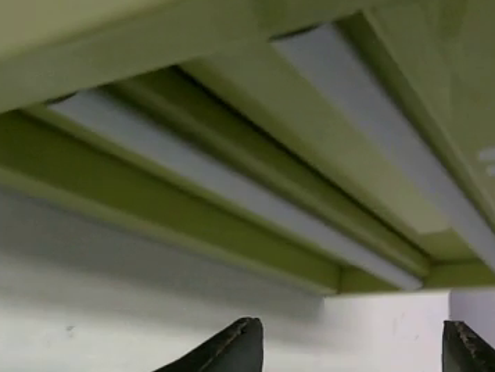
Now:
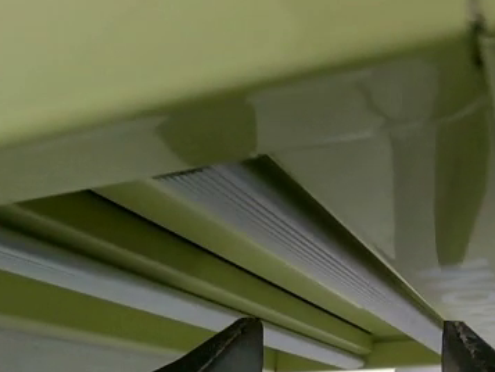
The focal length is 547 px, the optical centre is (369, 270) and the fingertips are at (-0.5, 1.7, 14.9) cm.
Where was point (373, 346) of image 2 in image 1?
[431, 268]
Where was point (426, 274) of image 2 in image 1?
[485, 155]
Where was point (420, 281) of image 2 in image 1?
[480, 165]
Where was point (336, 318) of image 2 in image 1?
[397, 236]
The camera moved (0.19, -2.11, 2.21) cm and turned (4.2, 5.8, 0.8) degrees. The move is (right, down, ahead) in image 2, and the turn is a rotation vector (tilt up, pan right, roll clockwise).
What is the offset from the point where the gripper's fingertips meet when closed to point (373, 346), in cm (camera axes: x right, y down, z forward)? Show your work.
Same point in image 1: (431, 268)
Lens distortion: small
Corrected for the turn = (431, 268) rotated by (-4.2, -5.8, -0.8) degrees = (376, 308)
Disparity in y = 308 − 346 = -38 px
Pixels from centre = 308 − 270 = 38 px
Depth = (focal length × move down − pixels from centre × move ahead) ÷ disparity = (547 × (-2.11) − 38 × 2.21) ÷ (-38) = (-1154.17 − 83.98) ÷ (-38) = -1238.15 ÷ (-38) = 32.6 cm
Right of the camera = (x − centre x) × depth ÷ focal length = (373 − 369) × 32.6 ÷ 547 = 0.2 cm
Down from the camera = (y − centre y) × depth ÷ focal length = (346 − 270) × 32.6 ÷ 547 = 4.5 cm
Offset = (right, down, depth) − fingertips = (0.2, 4.5, 32.6) − (-0.5, 1.7, 14.9) = (0.7, 2.8, 17.7) cm
Would closing now pinch that exact spot? no
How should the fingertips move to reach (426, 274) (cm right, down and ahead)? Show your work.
Same point in image 1: (485, 155)
Lens distortion: small
Corrected for the turn = (485, 155) rotated by (-4.2, -5.8, -0.8) degrees = (426, 197)
Disparity in y = 197 − 274 = -77 px
Pixels from centre = 197 − 270 = -73 px
Depth = (focal length × move down − pixels from centre × move ahead) ÷ disparity = (547 × (-2.11) − (-73) × 2.21) ÷ (-77) = (-1154.17 − (-161.33)) ÷ (-77) = -992.84 ÷ (-77) = 12.9 cm
Right of the camera = (x − centre x) × depth ÷ focal length = (426 − 369) × 12.9 ÷ 547 = 1.3 cm
Down from the camera = (y − centre y) × depth ÷ focal length = (274 − 270) × 12.9 ÷ 547 = 0.1 cm
Offset = (right, down, depth) − fingertips = (1.3, 0.1, 12.9) − (-0.5, 1.7, 14.9) = (1.8, -1.6, -2.0) cm
Would closing now pinch that exact spot? no
